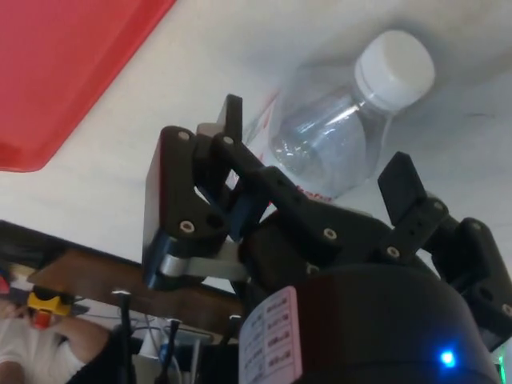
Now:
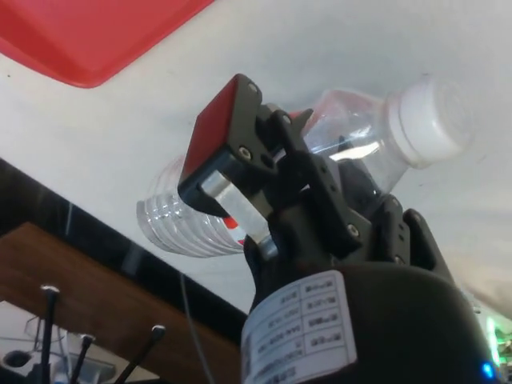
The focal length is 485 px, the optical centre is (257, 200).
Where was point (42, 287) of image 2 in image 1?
[113, 292]
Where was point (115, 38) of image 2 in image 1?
[34, 117]
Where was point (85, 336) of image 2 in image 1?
[172, 320]
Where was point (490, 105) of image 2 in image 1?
out of view
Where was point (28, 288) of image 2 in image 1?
[102, 292]
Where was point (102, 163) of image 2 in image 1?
[99, 219]
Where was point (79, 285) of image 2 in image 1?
[146, 289]
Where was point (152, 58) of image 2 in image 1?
[90, 129]
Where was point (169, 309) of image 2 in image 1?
[239, 304]
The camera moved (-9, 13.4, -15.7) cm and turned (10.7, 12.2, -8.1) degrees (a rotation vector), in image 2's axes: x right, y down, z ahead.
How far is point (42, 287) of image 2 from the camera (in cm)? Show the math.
Match in image 1: (113, 292)
Lens distortion: small
With the camera's turn undone = (113, 292) rotated by (-10.7, -12.2, 8.1) degrees = (-42, 372)
Parallax in y = 372 - 287 = 85 px
Pixels from centre = 372 - 200 = 172 px
Depth = (focal length × move down - pixels from centre × move ahead) / parallax = (485 × 13.4 - 172 × (-15.7)) / 85 = (6499 - (-2700.4)) / 85 = 9199.4 / 85 = 108.2 cm
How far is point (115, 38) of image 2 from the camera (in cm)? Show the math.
Match in image 1: (34, 117)
Lens distortion: small
With the camera's turn undone = (34, 117) rotated by (-10.7, -12.2, 8.1) degrees = (-90, 162)
Parallax in x = -90 - 115 = -205 px
Pixels from centre = -90 - 257 = -347 px
Depth = (focal length × move right - pixels from centre × move ahead) / parallax = (485 × (-9) - (-347) × (-15.7)) / (-205) = (-4365 - 5447.9) / (-205) = -9812.9 / (-205) = 47.9 cm
